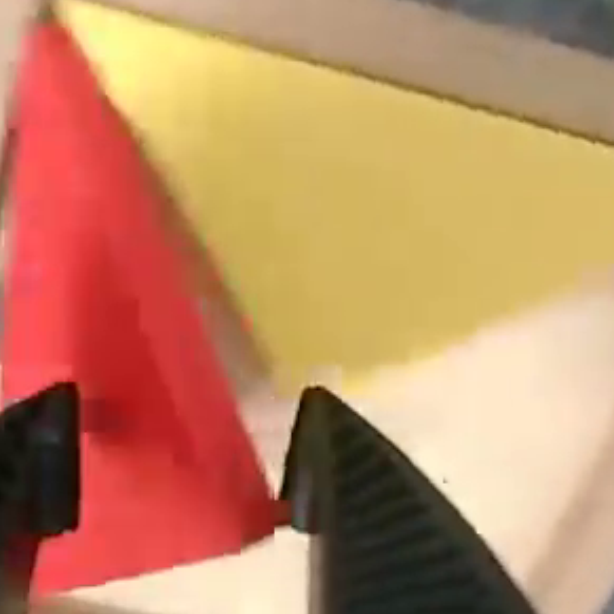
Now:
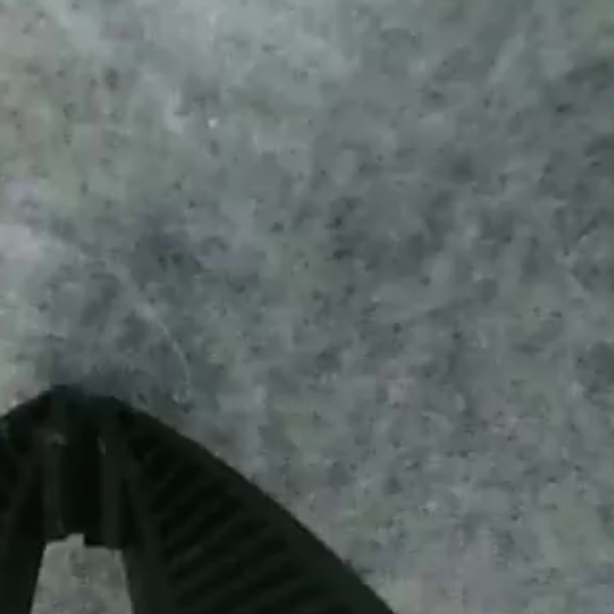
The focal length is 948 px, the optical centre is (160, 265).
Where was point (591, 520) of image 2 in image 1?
out of view
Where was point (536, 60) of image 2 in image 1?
out of view
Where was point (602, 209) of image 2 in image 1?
out of view
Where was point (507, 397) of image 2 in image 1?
out of view
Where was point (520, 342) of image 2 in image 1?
out of view
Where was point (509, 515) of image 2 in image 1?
out of view
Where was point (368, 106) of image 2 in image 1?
out of view
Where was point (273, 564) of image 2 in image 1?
on the gripper
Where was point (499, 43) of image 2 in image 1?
out of view
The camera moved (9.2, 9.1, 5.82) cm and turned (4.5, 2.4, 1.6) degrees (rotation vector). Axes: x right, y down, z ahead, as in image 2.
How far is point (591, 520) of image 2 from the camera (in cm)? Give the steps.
Same point in image 1: out of view, so can't triangulate
Depth by eye ≈ 12.5 cm
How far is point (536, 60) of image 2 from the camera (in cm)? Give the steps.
Same point in image 1: out of view, so can't triangulate
Depth by eye ≈ 10.6 cm
